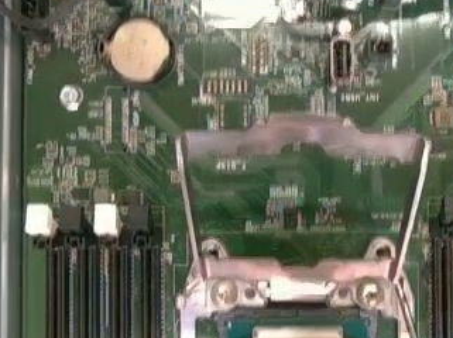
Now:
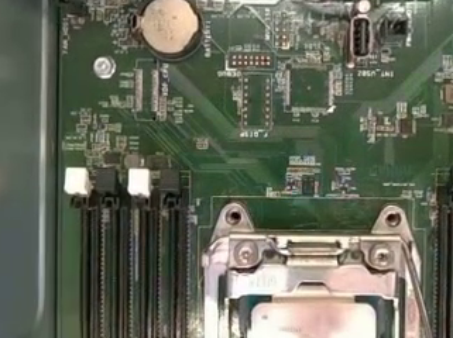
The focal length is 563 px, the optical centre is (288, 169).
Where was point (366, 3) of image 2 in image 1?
[347, 24]
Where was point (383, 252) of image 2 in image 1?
[372, 289]
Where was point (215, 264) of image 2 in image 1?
[191, 305]
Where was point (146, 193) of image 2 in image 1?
[113, 232]
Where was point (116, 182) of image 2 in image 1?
[82, 220]
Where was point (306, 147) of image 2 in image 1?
[288, 177]
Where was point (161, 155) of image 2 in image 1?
[133, 189]
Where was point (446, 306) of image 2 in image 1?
out of view
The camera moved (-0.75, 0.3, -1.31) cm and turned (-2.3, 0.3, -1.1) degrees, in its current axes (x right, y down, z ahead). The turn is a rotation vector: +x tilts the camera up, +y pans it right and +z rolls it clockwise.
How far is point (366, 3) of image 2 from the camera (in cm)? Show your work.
Same point in image 1: (347, 24)
Lens distortion: small
With the camera's turn undone = (347, 24) rotated by (2.3, -0.3, 1.1) degrees = (348, 1)
Disparity in x = 348 - 366 = -18 px
Pixels from centre = 348 - 288 = 60 px
Depth = (focal length * move right - pixels from centre * move ahead) / disparity = (563 * (-0.75) - 60 * (-1.31)) / (-18) = (-422.25 - (-78.6)) / (-18) = -343.65 / (-18) = 19.1 cm
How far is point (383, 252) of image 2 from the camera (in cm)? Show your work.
Same point in image 1: (372, 289)
Lens distortion: small
With the camera's turn undone = (372, 289) rotated by (2.3, -0.3, 1.1) degrees = (366, 267)
Disparity in x = 366 - 383 = -17 px
Pixels from centre = 366 - 288 = 78 px
Depth = (focal length * move right - pixels from centre * move ahead) / disparity = (563 * (-0.75) - 78 * (-1.31)) / (-17) = (-422.25 - (-102.18)) / (-17) = -320.07 / (-17) = 18.8 cm
